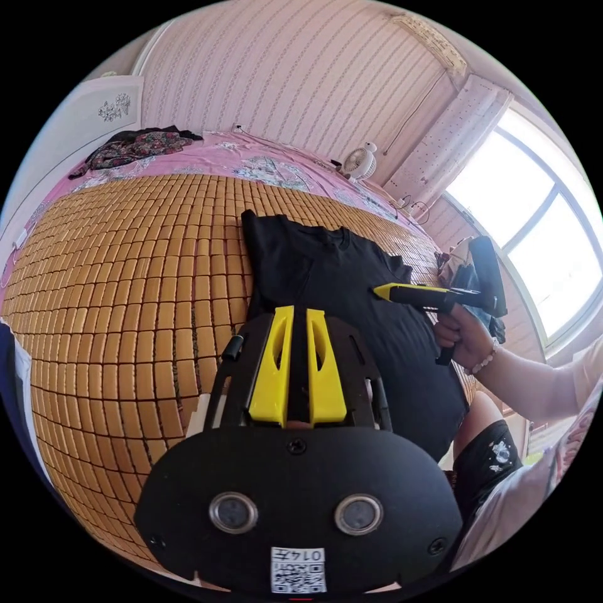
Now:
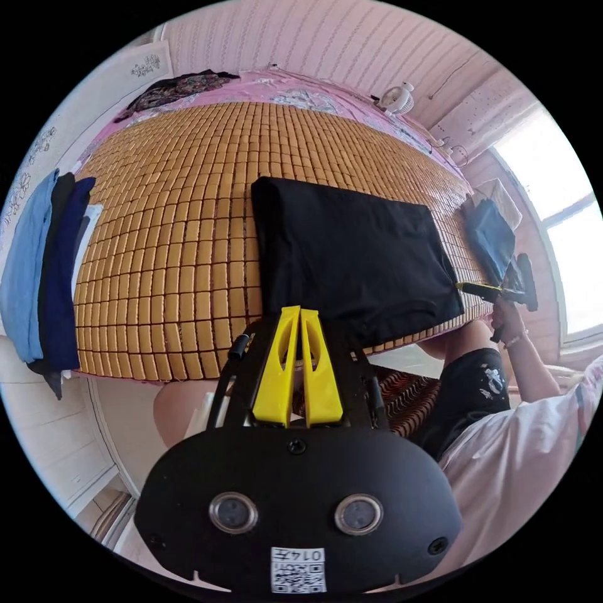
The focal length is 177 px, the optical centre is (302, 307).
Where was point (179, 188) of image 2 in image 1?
[114, 359]
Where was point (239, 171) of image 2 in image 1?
[203, 321]
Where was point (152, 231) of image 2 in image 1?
[102, 441]
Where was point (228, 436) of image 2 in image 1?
on the gripper
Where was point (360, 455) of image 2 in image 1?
on the gripper
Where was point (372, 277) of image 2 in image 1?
hidden
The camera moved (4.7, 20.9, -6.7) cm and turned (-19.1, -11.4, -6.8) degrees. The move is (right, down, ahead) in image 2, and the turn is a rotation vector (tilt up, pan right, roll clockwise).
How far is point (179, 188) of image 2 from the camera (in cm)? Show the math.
Match in image 1: (114, 359)
Lens distortion: too large to triangulate
Estimated depth ≈ 23.9 cm
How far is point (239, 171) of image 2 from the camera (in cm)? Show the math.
Match in image 1: (203, 321)
Lens distortion: too large to triangulate
Estimated depth ≈ 27.9 cm
